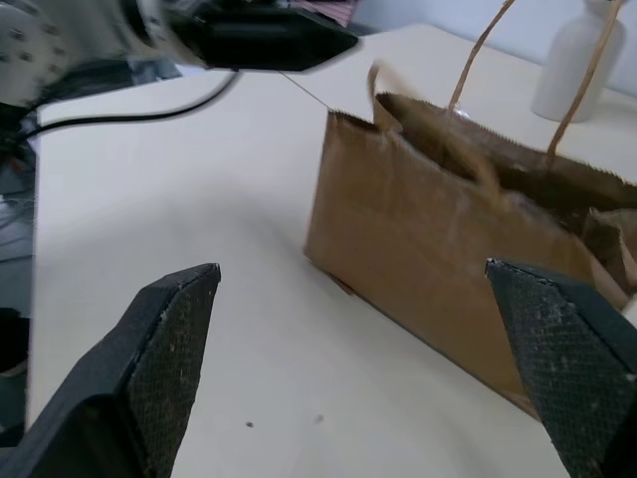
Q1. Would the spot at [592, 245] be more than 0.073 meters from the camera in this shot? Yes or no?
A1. yes

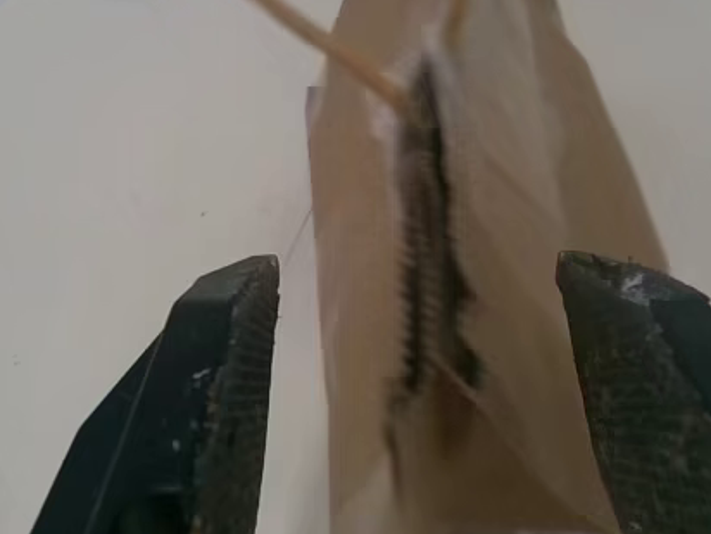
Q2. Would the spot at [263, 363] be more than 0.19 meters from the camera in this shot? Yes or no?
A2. no

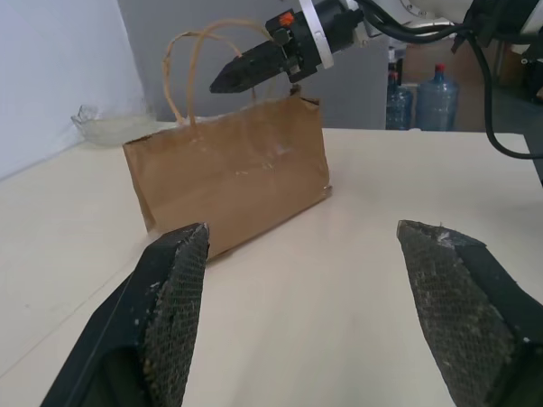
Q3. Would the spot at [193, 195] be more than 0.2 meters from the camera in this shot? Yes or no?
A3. yes

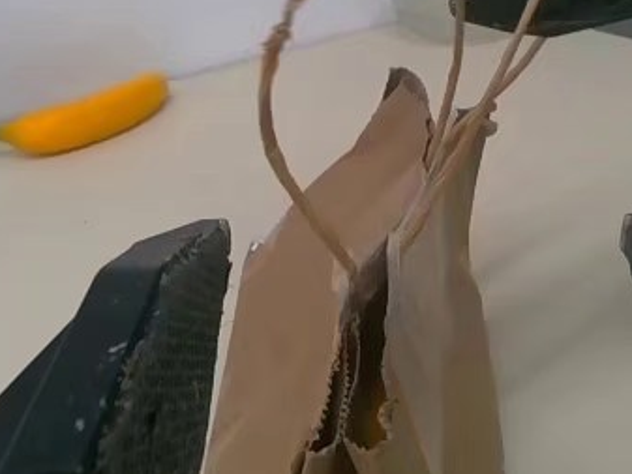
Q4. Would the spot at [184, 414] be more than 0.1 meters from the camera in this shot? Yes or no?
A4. no

